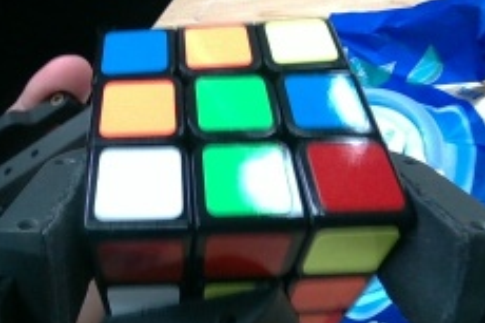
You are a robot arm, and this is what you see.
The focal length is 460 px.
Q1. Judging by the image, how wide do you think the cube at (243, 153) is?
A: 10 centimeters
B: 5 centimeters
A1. B

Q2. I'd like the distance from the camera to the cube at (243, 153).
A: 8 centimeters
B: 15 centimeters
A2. A

